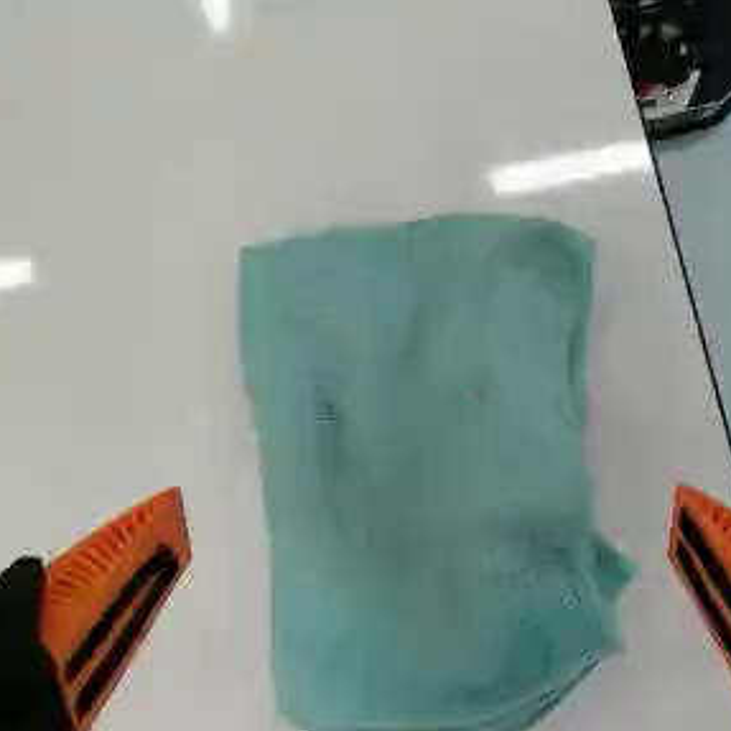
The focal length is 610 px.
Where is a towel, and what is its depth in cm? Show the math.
Location: (424, 472)
Opposite edges: (262, 498), (589, 465)
Apparent span = √((589 − 262)² + (498 − 465)²) = 329 px
Actual span ≈ 15.5 cm
Depth = focal length × actual span / apparent span = 610 × 15.5 / 329 = 28.7 cm
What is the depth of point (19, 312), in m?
0.31
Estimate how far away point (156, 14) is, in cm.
33.3
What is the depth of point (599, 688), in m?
0.28
